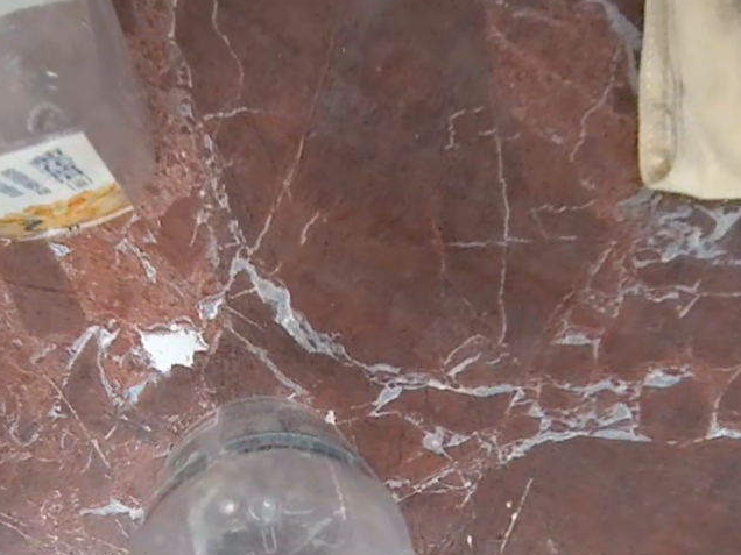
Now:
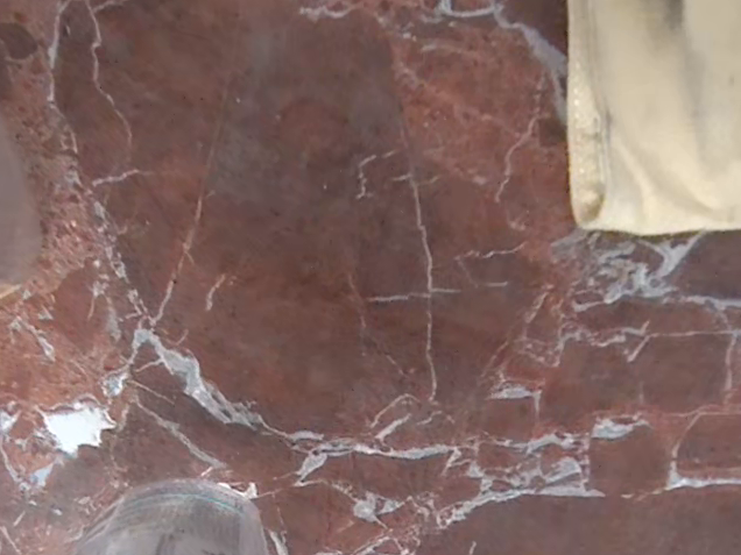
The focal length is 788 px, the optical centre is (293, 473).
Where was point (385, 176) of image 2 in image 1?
[472, 130]
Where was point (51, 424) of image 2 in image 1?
[148, 343]
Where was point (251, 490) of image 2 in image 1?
[330, 417]
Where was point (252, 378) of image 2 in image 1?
[338, 311]
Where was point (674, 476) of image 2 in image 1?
[714, 426]
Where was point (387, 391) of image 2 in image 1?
[461, 331]
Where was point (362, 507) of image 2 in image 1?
[431, 440]
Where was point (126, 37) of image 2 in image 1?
out of view
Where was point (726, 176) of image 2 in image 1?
out of view
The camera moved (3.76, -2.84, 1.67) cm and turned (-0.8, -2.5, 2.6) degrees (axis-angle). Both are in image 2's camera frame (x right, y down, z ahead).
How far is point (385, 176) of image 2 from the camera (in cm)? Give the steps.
Match in image 1: (472, 130)
Lens distortion: small, but non-square pixels can throw off triangulation
Depth by eye ≈ 24.1 cm
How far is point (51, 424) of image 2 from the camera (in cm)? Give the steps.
Match in image 1: (148, 343)
Lens distortion: small, but non-square pixels can throw off triangulation
Depth by eye ≈ 25.2 cm
